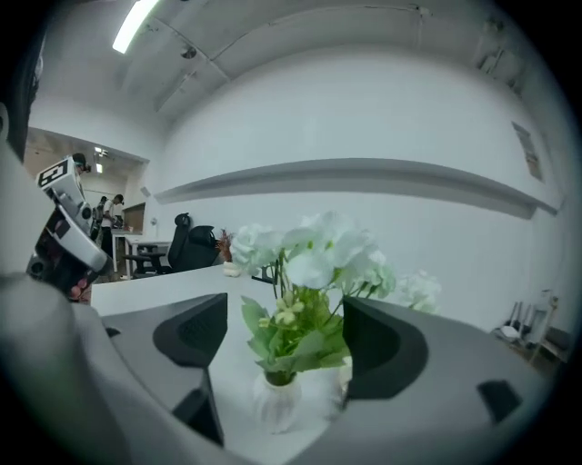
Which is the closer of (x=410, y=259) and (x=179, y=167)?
(x=410, y=259)

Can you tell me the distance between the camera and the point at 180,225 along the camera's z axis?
4.637 feet

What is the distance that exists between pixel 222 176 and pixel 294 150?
0.694 meters

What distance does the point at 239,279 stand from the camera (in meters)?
0.691

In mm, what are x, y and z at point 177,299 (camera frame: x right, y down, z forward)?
(-378, 239, 387)

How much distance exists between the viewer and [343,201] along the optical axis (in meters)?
0.830

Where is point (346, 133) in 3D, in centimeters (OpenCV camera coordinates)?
(37.3, -60.1, 68.3)

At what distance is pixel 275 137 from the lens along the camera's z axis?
2.873ft

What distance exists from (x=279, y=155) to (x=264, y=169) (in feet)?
0.523

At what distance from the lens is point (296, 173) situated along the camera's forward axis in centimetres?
96.1

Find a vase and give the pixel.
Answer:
(275, 401)

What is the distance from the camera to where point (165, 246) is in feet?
5.113

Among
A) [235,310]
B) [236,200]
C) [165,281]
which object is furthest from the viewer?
[236,200]

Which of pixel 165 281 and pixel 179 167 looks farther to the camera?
pixel 179 167

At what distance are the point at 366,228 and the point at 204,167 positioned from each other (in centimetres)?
152.2

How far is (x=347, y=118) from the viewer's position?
2.218ft

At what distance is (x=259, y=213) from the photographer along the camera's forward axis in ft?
3.527

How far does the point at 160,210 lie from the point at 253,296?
2578 mm
